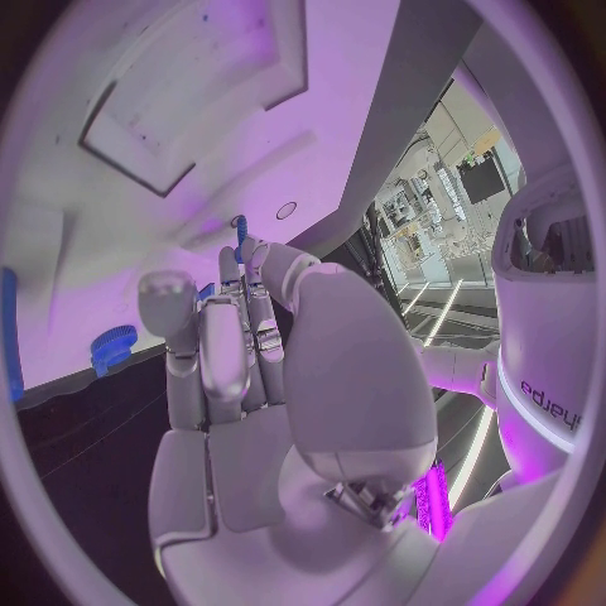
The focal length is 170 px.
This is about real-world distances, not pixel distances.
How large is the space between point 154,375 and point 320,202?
926mm

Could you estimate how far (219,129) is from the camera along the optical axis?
0.146ft

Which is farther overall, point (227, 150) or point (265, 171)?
point (265, 171)

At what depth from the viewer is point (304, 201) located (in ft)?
0.558

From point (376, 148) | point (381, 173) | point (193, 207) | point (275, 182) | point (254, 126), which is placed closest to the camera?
point (254, 126)

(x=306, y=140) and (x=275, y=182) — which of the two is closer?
(x=306, y=140)

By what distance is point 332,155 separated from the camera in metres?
0.125

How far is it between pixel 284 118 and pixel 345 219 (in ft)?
0.991

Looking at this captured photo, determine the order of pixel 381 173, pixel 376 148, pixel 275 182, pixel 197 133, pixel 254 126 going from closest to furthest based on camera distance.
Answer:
pixel 197 133 < pixel 254 126 < pixel 275 182 < pixel 376 148 < pixel 381 173

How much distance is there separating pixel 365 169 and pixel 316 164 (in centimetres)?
10.6

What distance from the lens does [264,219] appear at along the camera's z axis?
0.150m

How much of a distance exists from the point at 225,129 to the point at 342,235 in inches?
19.01

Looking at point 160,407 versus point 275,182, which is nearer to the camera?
point 275,182

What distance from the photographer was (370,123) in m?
0.105

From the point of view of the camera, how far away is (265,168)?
95mm

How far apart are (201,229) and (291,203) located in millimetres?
86

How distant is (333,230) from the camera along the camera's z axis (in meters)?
0.376

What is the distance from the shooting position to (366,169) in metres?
0.186

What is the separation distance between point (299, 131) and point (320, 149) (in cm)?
3.1

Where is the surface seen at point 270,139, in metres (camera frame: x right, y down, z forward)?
(-0.015, -0.073, 0.078)

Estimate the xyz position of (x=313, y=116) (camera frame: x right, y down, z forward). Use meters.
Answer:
(0.010, -0.089, 0.079)

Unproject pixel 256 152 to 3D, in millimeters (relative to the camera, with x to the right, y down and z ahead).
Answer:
(-22, -68, 80)

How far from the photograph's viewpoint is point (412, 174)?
1.948m
